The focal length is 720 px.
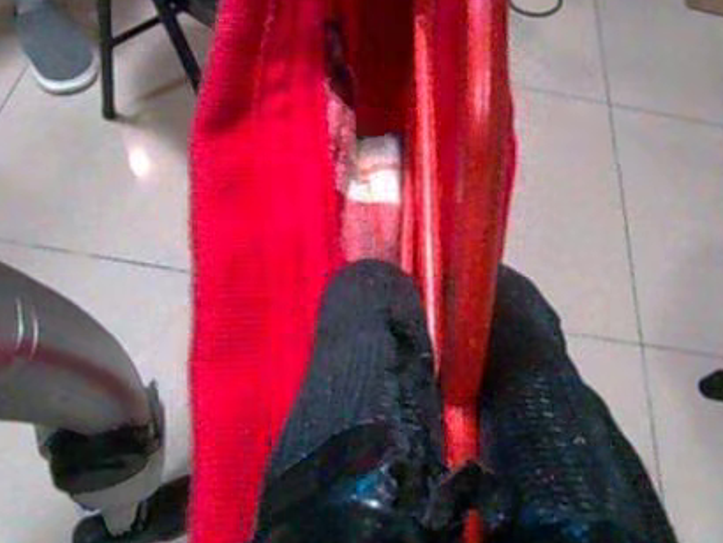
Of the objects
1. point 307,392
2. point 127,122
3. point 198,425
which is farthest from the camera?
point 127,122

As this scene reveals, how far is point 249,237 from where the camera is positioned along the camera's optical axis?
0.13 metres

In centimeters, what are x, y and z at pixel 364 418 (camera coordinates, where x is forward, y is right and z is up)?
(6.3, 0.0, -1.3)

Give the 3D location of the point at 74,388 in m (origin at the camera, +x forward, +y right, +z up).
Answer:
(0.487, -0.192, -0.078)

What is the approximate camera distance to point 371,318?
0.07m

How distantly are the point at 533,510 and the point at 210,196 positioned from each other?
0.09m

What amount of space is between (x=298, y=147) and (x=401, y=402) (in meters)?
0.08

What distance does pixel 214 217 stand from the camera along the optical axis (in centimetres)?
13.2

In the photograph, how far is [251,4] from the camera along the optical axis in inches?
5.01

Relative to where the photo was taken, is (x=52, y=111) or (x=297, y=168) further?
(x=52, y=111)

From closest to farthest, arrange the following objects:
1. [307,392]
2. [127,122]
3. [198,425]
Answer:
[307,392] → [198,425] → [127,122]

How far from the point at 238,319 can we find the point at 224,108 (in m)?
0.04

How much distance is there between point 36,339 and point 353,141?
36.0 cm

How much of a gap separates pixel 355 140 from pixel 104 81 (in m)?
1.14

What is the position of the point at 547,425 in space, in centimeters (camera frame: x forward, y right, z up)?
(6.5, 1.7, -1.4)

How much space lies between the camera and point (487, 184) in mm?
63

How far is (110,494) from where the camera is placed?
615mm

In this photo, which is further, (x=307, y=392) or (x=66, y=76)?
(x=66, y=76)

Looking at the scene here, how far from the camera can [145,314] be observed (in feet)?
3.26

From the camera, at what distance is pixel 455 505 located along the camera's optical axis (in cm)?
6.2

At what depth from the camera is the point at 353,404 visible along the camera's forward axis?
0.06 metres

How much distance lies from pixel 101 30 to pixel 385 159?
107.2cm

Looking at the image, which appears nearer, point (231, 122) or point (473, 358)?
point (473, 358)
